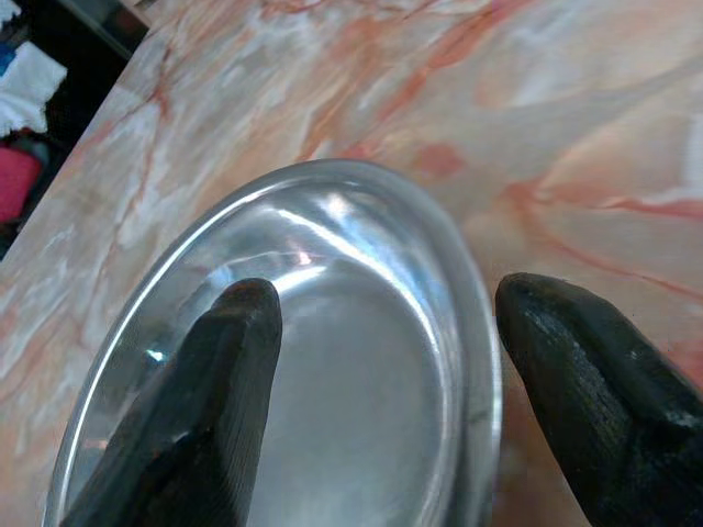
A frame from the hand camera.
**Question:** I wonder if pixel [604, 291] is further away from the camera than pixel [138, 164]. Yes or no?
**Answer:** no

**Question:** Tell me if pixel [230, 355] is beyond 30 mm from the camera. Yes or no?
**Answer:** yes

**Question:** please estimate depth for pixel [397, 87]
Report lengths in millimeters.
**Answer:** The camera is 240 mm from pixel [397, 87].

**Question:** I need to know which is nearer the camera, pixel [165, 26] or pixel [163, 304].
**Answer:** Pixel [163, 304].

